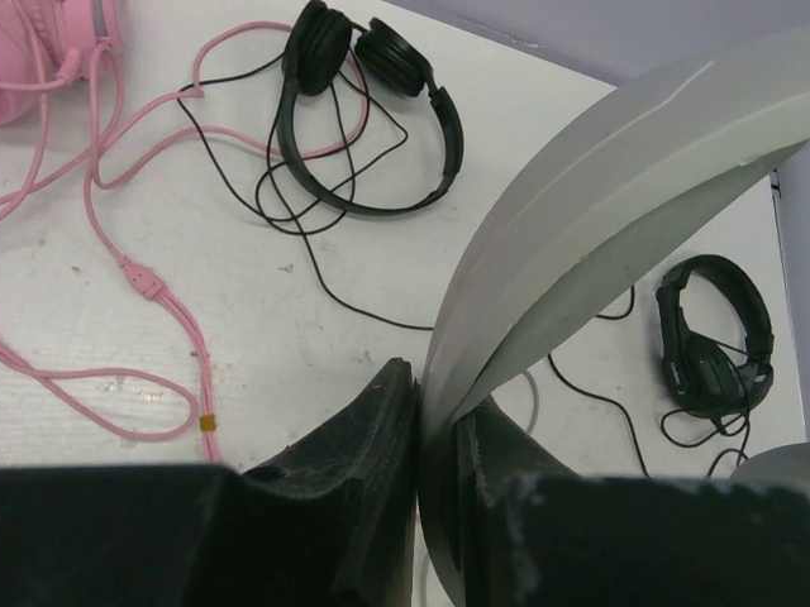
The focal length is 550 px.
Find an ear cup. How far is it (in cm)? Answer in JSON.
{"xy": [387, 56], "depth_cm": 45.5}
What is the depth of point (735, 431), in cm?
62.9
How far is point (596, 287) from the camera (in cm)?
10.6
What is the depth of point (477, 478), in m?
0.072
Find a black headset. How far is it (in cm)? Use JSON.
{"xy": [320, 37], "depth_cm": 41.3}
